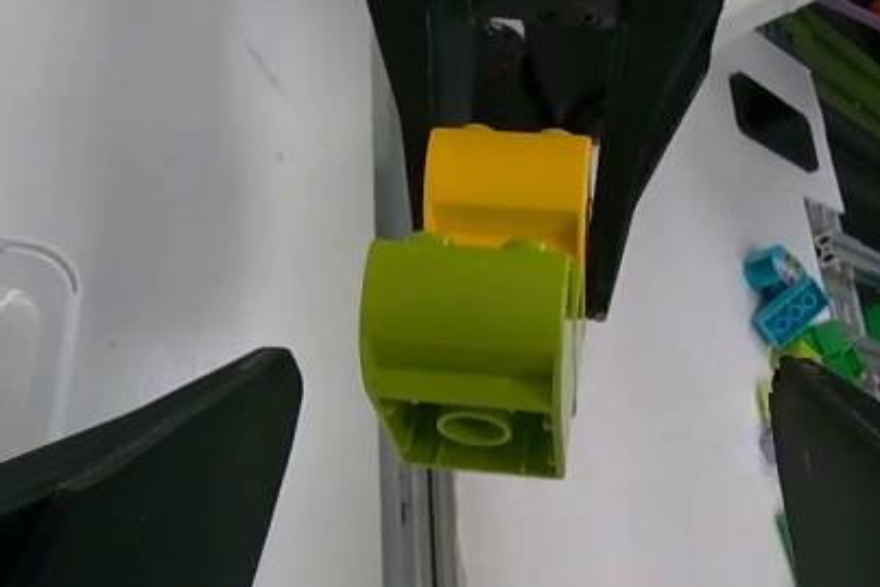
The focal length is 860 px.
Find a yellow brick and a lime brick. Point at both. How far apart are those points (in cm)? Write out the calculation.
Yellow brick: at (509, 190), depth ≈ 16.5 cm
Lime brick: at (474, 348), depth ≈ 13.2 cm
Gap across the image ≈ 2.8 cm
Depth gap = 16.5 - 13.2 = 3.3 cm
Distance = √(gap across the image² + depth gap²) = √(2.8² + 3.3²) = 4.3 cm
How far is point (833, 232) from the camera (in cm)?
93.7
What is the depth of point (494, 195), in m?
0.166
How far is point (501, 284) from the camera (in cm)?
13.3
